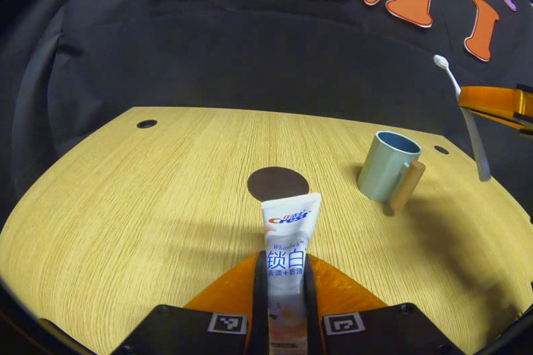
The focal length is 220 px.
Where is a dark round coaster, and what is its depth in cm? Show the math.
Position in the image: (277, 183)
Edges: (248, 187), (304, 177)
Apparent span = sqrt((304 - 248)**2 + (187 - 177)**2) = 57 px
Actual span ~ 10.1 cm
Depth = focal length * actual span / apparent span = 220 * 10.1 / 57 = 39.0 cm
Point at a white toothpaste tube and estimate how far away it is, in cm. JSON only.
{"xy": [292, 211], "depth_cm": 13.9}
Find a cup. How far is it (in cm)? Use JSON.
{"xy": [391, 166], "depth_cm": 30.1}
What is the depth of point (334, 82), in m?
0.577
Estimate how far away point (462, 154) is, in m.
0.606
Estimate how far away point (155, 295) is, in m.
0.161
